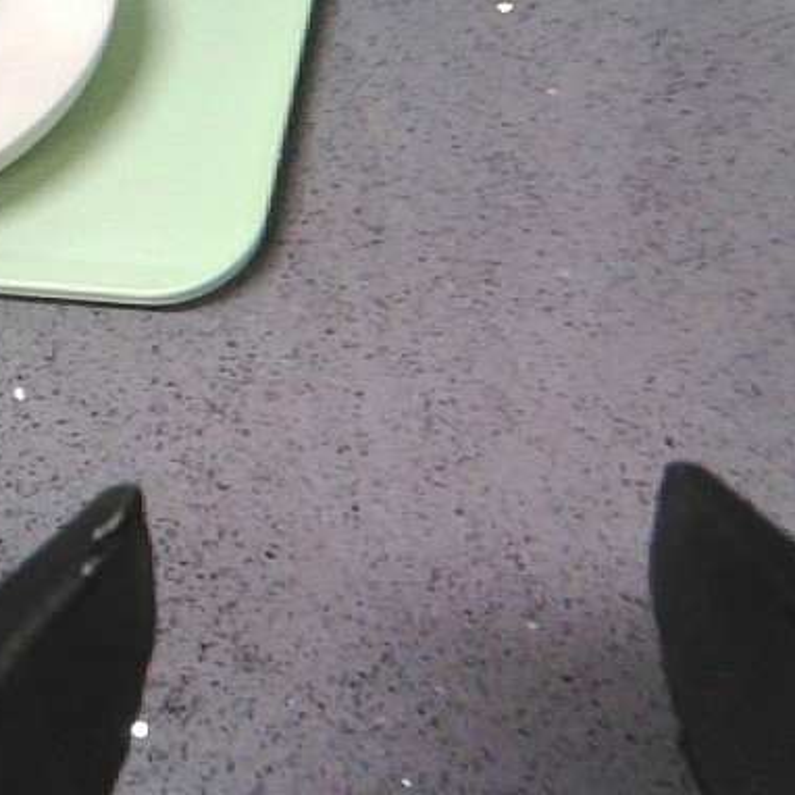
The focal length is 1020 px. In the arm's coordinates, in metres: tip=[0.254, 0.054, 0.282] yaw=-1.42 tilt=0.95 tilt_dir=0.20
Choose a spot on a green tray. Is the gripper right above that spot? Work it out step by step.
Green tray: pixel (140, 202)
Where the gripper would land: (475, 777)
Offset right in the image ≈ -0.106 m
Offset up in the image ≈ 0.181 m
Image right, in the arm's axes = (cos(yaw), sin(yaw)) = (cos(-1.42), sin(-1.42)) = (0.150, -0.989)
Image up, in the arm's axes = (-sin(yaw), cos(yaw)) = (0.989, 0.150)
Move = offset right × image right + offset up × image up = -0.106 × (0.150, -0.989) + 0.181 × (0.989, 0.150) = (0.163, 0.132) m
Target = tip + move = (0.254, 0.054) + (0.163, 0.132) = (0.417, 0.186) m
Distance to move = √(0.163² + 0.132²) = 0.210 m
Lined up (within 0.02 m)? 0.210 ≥ 0.02, so no
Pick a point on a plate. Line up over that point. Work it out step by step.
Plate: pixel (34, 34)
Where the gripper would land: (475, 777)
Offset right in the image ≈ -0.157 m
Offset up in the image ≈ 0.265 m
Image right, in the arm's axes = (cos(yaw), sin(yaw)) = (cos(-1.42), sin(-1.42)) = (0.150, -0.989)
Image up, in the arm's axes = (-sin(yaw), cos(yaw)) = (0.989, 0.150)
Move = offset right × image right + offset up × image up = -0.157 × (0.150, -0.989) + 0.265 × (0.989, 0.150) = (0.239, 0.195) m
Target = tip + move = (0.254, 0.054) + (0.239, 0.195) = (0.493, 0.249) m
Distance to move = √(0.239² + 0.195²) = 0.308 m
Lined up before the move (within 0.02 m)? 0.308 ≥ 0.02, so no
